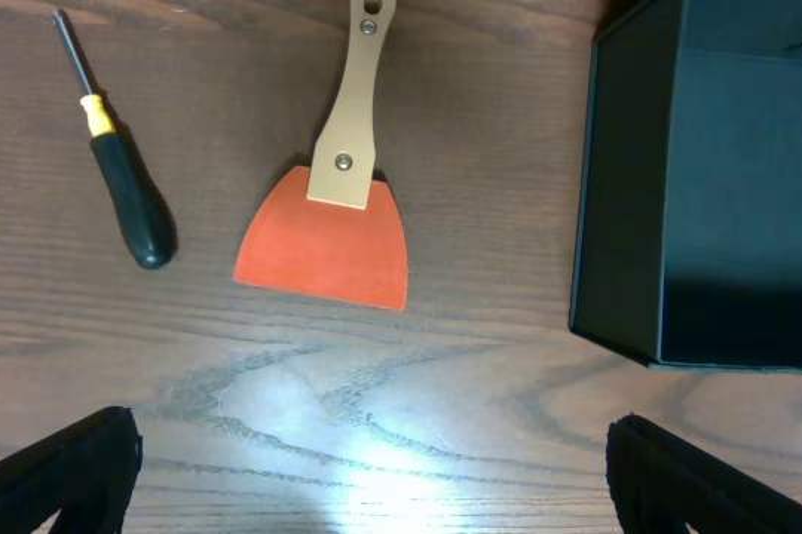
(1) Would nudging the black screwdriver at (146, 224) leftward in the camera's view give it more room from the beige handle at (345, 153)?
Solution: yes
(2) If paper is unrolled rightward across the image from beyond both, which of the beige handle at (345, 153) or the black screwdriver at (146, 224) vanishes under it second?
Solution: the beige handle
